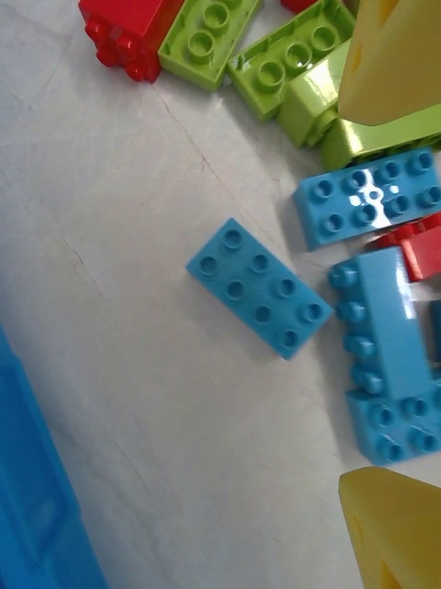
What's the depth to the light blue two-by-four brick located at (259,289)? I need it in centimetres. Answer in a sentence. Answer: In this image, the depth of the light blue two-by-four brick located at (259,289) is roughly 16.2 cm.
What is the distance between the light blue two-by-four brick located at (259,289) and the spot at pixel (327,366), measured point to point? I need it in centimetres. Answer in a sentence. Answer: Going straight from the light blue two-by-four brick located at (259,289) to the spot at pixel (327,366) covers 5.6 cm.
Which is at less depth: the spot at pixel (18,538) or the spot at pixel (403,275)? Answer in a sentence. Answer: For the spot at pixel (18,538) versus the spot at pixel (403,275), closer to the camera is the spot at pixel (18,538).
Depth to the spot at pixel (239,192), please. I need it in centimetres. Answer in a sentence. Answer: Looking through the camera, the spot at pixel (239,192) is about 18.3 cm away.
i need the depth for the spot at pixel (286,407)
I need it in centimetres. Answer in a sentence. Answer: From where the picture was taken, the spot at pixel (286,407) is about 18.0 cm away.
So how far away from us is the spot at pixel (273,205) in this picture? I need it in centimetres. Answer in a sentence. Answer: The spot at pixel (273,205) is at a depth of 18.3 cm.
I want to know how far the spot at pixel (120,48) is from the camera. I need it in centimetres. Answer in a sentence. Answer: The picture puts the spot at pixel (120,48) at a depth of 15.9 cm.
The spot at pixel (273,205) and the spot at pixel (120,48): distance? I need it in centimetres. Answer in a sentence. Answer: Between the spot at pixel (273,205) and the spot at pixel (120,48), the distance is 9.9 cm.
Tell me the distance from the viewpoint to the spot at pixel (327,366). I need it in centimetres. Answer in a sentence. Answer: The distance between the camera and the spot at pixel (327,366) comes out to 18.1 cm.
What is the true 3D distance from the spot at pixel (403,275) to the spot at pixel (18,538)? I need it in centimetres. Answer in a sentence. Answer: Going straight from the spot at pixel (403,275) to the spot at pixel (18,538) covers 17.5 cm.
